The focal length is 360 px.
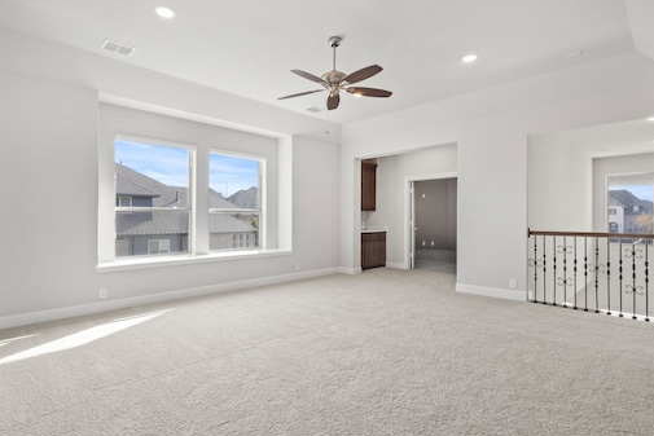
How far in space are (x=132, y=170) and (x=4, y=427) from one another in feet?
11.8

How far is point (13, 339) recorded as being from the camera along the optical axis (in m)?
3.10

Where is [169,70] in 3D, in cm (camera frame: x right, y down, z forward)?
(-196, -183, 435)

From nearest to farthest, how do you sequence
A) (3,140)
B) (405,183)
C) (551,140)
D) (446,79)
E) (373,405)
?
(373,405), (3,140), (446,79), (551,140), (405,183)

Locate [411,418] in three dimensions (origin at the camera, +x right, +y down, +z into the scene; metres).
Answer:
(0.47, 1.13, 2.06)

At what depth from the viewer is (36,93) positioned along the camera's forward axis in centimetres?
360

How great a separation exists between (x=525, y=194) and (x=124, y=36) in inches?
203

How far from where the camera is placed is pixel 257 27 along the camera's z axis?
11.2ft

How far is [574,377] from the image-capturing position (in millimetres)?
2701

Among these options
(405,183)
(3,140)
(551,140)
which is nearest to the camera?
(3,140)

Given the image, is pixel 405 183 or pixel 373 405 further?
pixel 405 183

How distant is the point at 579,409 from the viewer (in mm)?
2239

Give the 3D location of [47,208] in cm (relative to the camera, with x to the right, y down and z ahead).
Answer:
(-300, -10, 365)

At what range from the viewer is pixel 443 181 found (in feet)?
34.9

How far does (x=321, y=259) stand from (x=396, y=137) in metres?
2.66

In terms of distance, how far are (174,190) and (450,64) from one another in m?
4.04

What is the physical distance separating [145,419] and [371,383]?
1419 millimetres

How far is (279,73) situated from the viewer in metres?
4.49

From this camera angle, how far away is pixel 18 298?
3472 mm

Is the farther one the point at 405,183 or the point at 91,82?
the point at 405,183

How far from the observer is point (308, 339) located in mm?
3349

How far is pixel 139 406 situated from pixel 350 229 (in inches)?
217
